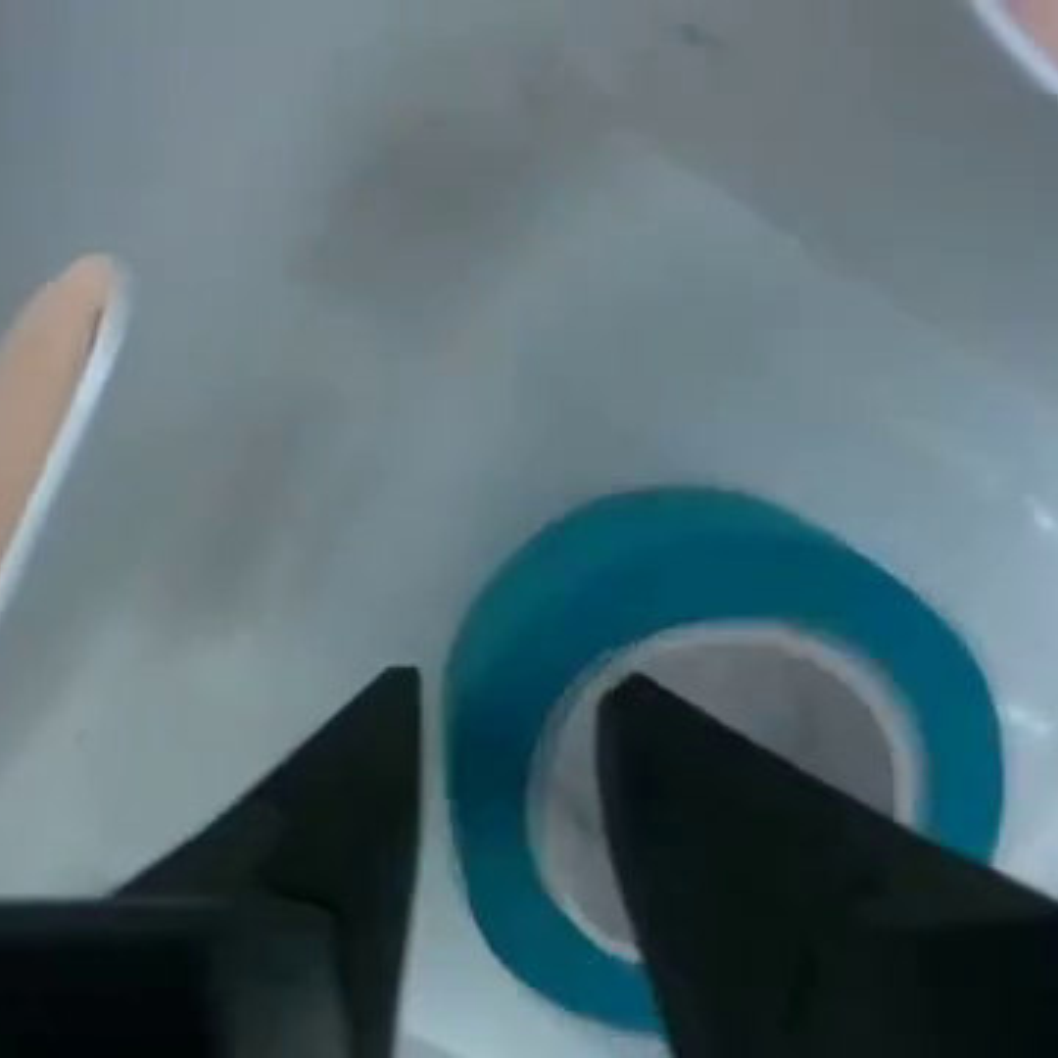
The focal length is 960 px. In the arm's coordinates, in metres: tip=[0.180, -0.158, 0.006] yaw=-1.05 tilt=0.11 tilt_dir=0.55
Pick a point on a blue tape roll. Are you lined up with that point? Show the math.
Blue tape roll: pixel (662, 559)
Spot straight below the gripper: (517, 704)
Gap right in the image ≈ 0.016 m
Gap up in the image ≈ 0.017 m
Image right, in the arm's axes = (cos(yaw), sin(yaw)) = (cos(-1.05), sin(-1.05)) = (0.498, -0.867)
Image up, in the arm's axes = (-sin(yaw), cos(yaw)) = (0.867, 0.498)
Move = gap right * image right + gap up * image up = 0.016 * (0.498, -0.867) + 0.017 * (0.867, 0.498) = (0.023, -0.005) m
New position = tip + move = (0.180, -0.158) + (0.023, -0.005) = (0.203, -0.163) m
Distance to move = sqrt(0.023^2 + (-0.005)^2) = 0.024 m
Lined up (within 0.02 m)? 0.024 >= 0.02, so no
